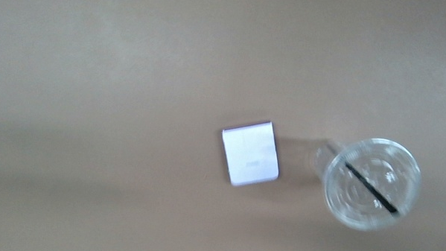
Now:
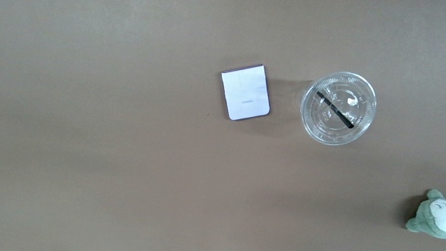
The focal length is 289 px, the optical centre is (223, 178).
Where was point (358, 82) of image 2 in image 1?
[398, 153]
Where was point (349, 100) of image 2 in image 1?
[386, 175]
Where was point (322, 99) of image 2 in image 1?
[350, 171]
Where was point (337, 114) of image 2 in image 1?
[372, 192]
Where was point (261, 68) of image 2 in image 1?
[269, 126]
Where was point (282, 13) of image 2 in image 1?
[293, 65]
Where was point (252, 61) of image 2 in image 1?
[257, 117]
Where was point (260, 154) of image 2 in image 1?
[267, 222]
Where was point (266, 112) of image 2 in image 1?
[275, 175]
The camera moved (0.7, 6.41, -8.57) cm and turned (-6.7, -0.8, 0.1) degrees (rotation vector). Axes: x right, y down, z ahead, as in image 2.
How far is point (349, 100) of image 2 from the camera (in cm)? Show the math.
In image 1: (386, 175)
Lens distortion: small
Corrected for the turn = (386, 175) rotated by (6.7, 0.8, -0.1) degrees = (393, 141)
Disparity in x = 393 - 349 = 44 px
Pixels from centre = 393 - 223 = 170 px
Depth = (focal length · move right - pixels from centre · move ahead) / disparity = (289 · 0.7 - 170 · (-8.57)) / 44 = (202.3 - (-1456.9)) / 44 = 1659.2 / 44 = 37.7 cm
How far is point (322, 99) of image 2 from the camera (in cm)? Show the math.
In image 1: (350, 171)
Lens distortion: small
Corrected for the turn = (350, 171) rotated by (6.7, 0.8, -0.1) degrees = (356, 137)
Disparity in y = 137 - 99 = 38 px
Pixels from centre = 137 - 178 = -41 px
Depth = (focal length · move down - pixels from centre · move ahead) / disparity = (289 · 6.41 - (-41) · (-8.57)) / 38 = (1852.49 - 351.37) / 38 = 1501.12 / 38 = 39.5 cm
